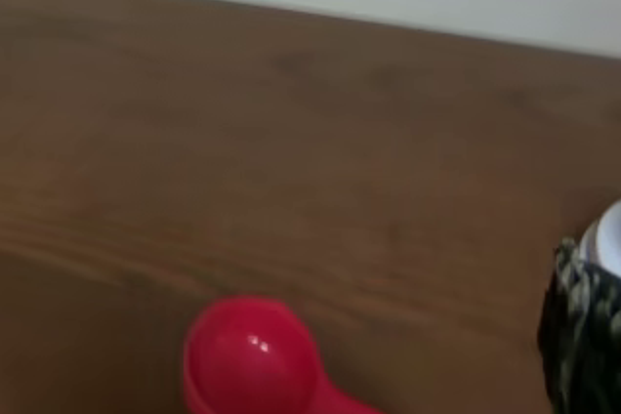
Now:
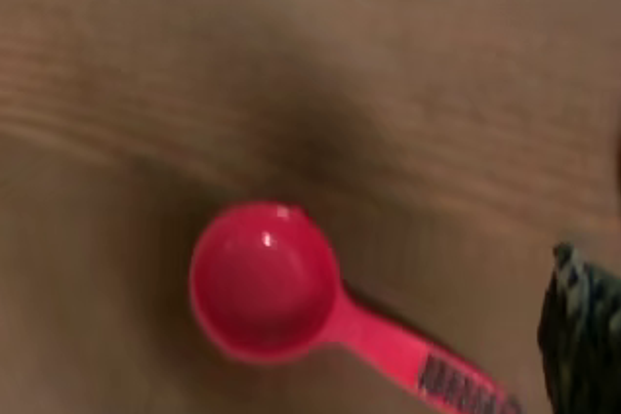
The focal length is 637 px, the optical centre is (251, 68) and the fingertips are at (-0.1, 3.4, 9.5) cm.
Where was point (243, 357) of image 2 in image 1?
out of view
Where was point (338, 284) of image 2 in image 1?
[321, 371]
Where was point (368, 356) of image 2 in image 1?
out of view
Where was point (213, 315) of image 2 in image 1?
[205, 395]
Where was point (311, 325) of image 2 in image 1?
[297, 407]
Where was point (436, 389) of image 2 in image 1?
out of view
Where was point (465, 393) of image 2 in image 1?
out of view
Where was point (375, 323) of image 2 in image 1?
[357, 406]
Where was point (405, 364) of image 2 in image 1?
out of view
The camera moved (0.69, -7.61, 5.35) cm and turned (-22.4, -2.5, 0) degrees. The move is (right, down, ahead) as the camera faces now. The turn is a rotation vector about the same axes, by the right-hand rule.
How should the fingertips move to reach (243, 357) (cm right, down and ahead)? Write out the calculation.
Same point in image 1: out of view, so can't triangulate
Estimated depth ~ 25.6 cm
Right of the camera = (x - centre x) * depth / focal length = (243 - 251) * 25.6 / 637 = -0.3 cm
Down from the camera = (y - centre y) * depth / focal length = (357 - 68) * 25.6 / 637 = 11.6 cm
Offset = (right, down, depth) - fingertips = (-0.3, 11.6, 25.6) - (-0.1, 3.4, 9.5) = (-0.2, 8.2, 16.1) cm
Would closing now pinch that exact spot? no
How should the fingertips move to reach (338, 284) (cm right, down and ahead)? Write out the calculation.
Same point in image 1: (321, 371)
Lens distortion: small
With the camera's turn undone = (321, 371) rotated by (22.4, 2.5, 0) degrees = (342, 103)
Shift in y = 103 - 284 = -181 px
Pixels from centre = 103 - 68 = 35 px
Depth = (focal length * move down - pixels from centre * move ahead) / shift = (637 * (-7.61) - 35 * 5.35) / (-181) = (-4847.57 - 187.25) / (-181) = -5034.82 / (-181) = 27.8 cm
Right of the camera = (x - centre x) * depth / focal length = (338 - 251) * 27.8 / 637 = 3.8 cm
Down from the camera = (y - centre y) * depth / focal length = (284 - 68) * 27.8 / 637 = 9.4 cm
Offset = (right, down, depth) - fingertips = (3.8, 9.4, 27.8) - (-0.1, 3.4, 9.5) = (3.9, 6.0, 18.3) cm
Would closing now pinch that exact spot? no
